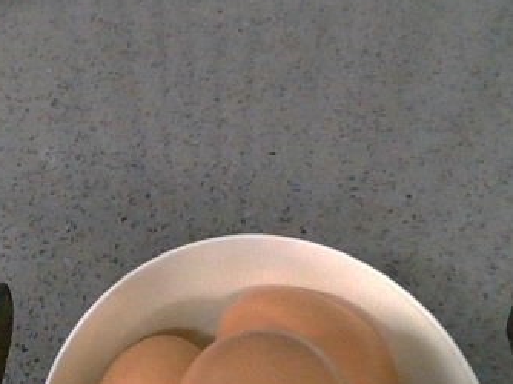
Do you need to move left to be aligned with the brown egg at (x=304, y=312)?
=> No.
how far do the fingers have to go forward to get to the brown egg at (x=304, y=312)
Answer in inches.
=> 2.3 inches.
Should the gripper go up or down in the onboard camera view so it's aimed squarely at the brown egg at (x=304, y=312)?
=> Down.
